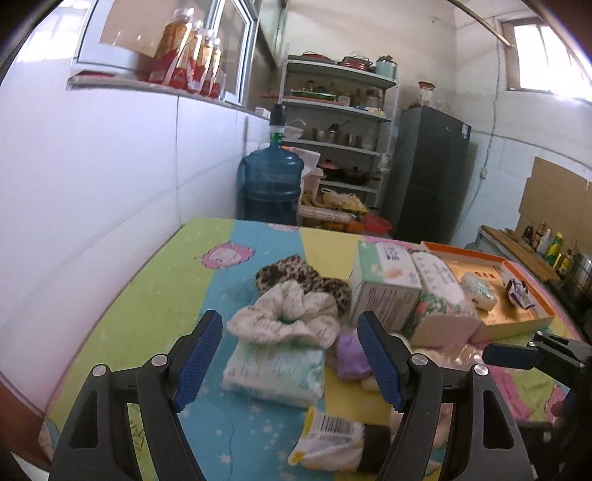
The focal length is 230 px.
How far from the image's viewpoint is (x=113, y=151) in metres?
0.203

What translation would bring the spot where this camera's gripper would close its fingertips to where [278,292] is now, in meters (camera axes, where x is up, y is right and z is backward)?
(-0.005, -0.013, -0.102)

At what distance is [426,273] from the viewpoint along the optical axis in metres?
0.242

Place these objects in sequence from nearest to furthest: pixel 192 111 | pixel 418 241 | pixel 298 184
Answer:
pixel 192 111
pixel 298 184
pixel 418 241

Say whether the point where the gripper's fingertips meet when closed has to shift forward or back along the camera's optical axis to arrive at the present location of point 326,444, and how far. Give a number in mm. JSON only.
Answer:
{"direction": "back", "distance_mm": 20}

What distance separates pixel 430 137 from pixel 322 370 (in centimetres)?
204.4

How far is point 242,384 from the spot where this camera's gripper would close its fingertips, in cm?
7.7

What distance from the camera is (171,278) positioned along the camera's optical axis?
27.7 centimetres

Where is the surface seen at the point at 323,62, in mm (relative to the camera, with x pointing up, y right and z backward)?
(1607, 268, -1413)

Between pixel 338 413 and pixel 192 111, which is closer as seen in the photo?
pixel 338 413

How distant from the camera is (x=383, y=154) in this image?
1735 millimetres

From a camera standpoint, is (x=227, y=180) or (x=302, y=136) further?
(x=302, y=136)

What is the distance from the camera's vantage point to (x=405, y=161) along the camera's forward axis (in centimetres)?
176.5

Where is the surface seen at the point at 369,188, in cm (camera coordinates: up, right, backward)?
(59.7, 71.4, -197.1)

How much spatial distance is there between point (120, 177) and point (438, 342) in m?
0.446

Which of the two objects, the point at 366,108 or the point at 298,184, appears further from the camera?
the point at 366,108

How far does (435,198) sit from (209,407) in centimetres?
221.3

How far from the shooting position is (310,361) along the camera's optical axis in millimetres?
169

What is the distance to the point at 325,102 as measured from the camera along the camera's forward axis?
5.236 ft

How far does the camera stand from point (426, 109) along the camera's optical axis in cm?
136.4

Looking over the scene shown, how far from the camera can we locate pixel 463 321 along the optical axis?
0.185 meters

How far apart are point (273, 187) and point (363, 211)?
73.3cm

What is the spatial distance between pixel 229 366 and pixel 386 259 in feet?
0.635

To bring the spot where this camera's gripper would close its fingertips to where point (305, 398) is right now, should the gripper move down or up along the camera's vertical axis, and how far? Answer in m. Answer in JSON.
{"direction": "down", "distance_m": 0.074}

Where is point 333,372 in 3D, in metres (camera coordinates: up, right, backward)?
(-0.110, 0.038, -0.188)

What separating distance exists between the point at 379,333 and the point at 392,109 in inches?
83.34

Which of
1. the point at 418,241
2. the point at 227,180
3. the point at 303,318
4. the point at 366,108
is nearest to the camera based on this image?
the point at 303,318
